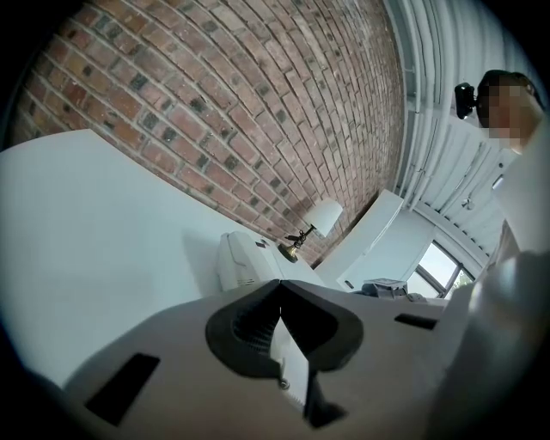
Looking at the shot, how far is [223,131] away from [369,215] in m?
1.462

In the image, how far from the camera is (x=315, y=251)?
1.188 metres

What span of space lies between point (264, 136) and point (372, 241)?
131.5 cm

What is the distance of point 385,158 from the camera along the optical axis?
96.6 cm

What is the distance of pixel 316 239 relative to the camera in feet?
3.428

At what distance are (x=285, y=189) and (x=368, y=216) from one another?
1.129 meters

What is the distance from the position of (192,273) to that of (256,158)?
15.29 inches

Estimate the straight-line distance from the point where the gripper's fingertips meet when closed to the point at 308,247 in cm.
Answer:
100.4

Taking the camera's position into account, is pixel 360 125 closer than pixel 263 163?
No

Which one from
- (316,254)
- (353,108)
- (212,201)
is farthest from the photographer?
(316,254)

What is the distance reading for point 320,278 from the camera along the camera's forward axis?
1.226 meters

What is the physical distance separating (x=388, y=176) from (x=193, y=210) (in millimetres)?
1983

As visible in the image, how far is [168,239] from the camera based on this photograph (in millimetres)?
189

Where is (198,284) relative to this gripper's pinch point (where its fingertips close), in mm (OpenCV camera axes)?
(-130, 51, 63)

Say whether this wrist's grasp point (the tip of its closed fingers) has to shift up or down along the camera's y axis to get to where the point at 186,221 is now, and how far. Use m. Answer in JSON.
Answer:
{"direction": "up", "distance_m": 0.045}

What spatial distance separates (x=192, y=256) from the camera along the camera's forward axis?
0.680ft

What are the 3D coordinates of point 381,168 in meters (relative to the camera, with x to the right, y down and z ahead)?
(1.056, -0.496, 1.032)

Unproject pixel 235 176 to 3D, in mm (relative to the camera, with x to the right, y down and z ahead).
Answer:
(-139, -141, 421)

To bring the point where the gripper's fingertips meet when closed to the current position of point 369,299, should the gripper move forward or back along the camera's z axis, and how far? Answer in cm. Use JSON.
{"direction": "back", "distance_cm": 4.9}

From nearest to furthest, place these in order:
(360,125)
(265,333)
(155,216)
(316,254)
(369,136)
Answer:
(265,333)
(155,216)
(360,125)
(369,136)
(316,254)

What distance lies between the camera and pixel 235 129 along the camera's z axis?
1.091 ft

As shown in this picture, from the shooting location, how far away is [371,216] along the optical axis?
46.65 inches

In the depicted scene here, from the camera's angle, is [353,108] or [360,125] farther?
[360,125]

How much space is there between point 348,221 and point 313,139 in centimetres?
101.7

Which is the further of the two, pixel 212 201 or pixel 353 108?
pixel 353 108

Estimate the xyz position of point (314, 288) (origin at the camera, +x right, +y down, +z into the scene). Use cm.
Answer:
(2.9, 5.2, 8.7)

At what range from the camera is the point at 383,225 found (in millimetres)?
1087
